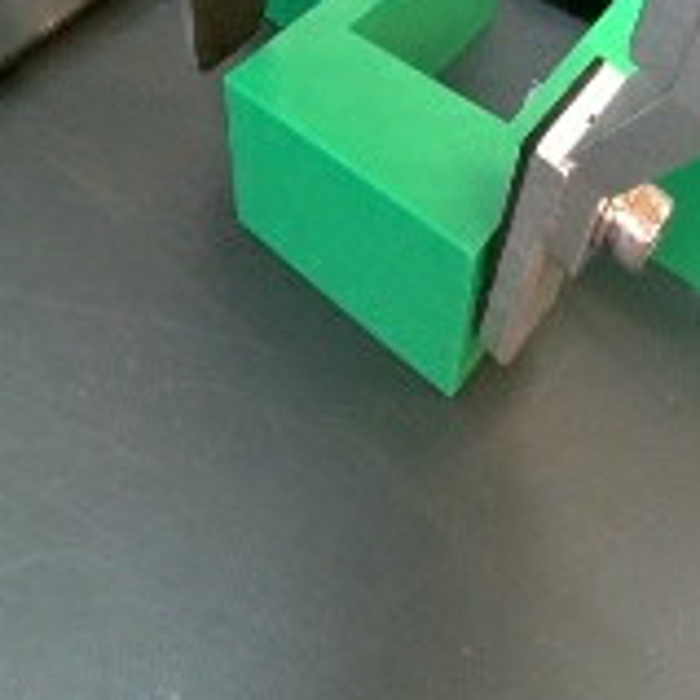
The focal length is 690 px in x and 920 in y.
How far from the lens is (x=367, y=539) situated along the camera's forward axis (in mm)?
124

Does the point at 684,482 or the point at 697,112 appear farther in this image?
the point at 684,482

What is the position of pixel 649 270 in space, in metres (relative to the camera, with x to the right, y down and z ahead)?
(0.068, -0.014, 0.159)

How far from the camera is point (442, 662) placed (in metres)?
0.114

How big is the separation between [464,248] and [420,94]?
0.109 ft

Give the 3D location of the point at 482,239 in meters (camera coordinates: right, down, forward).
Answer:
(0.022, -0.014, 0.119)

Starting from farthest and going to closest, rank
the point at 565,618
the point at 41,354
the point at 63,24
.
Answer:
the point at 63,24, the point at 41,354, the point at 565,618

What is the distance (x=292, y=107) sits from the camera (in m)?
0.135

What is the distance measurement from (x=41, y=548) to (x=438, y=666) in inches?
2.74

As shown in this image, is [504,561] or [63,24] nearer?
[504,561]

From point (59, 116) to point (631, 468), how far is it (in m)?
0.154

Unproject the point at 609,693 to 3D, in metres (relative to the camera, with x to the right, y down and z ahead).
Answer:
(0.041, 0.040, 0.113)

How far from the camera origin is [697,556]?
0.410ft

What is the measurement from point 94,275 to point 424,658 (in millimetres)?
94

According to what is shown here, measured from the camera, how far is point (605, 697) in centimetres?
11.3

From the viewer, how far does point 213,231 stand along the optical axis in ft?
0.527

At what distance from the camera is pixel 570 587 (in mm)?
121

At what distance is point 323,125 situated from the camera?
133mm

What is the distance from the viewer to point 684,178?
0.146 m

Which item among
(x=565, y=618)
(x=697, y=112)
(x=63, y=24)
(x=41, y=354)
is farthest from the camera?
(x=63, y=24)

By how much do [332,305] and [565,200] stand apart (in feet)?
0.179

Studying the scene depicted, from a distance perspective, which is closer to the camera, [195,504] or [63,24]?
[195,504]

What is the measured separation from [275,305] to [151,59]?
0.273ft
